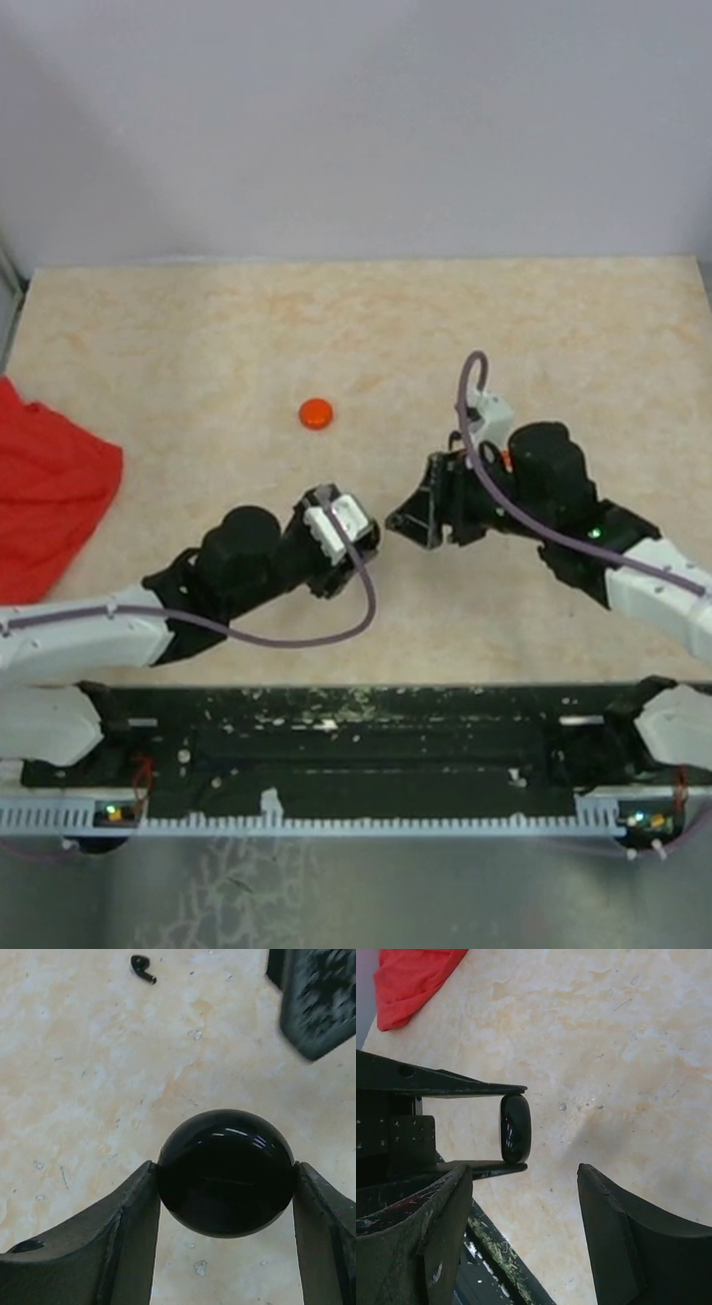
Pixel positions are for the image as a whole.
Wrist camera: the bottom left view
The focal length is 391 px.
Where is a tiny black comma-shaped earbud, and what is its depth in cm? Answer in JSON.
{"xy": [141, 968], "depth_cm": 33.6}
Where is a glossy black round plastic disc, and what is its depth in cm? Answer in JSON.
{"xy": [225, 1158], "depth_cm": 12.6}
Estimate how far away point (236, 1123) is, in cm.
12.8
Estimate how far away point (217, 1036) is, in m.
0.301
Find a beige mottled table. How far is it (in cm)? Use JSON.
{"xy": [52, 1023], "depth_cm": 33.9}
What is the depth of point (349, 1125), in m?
0.255
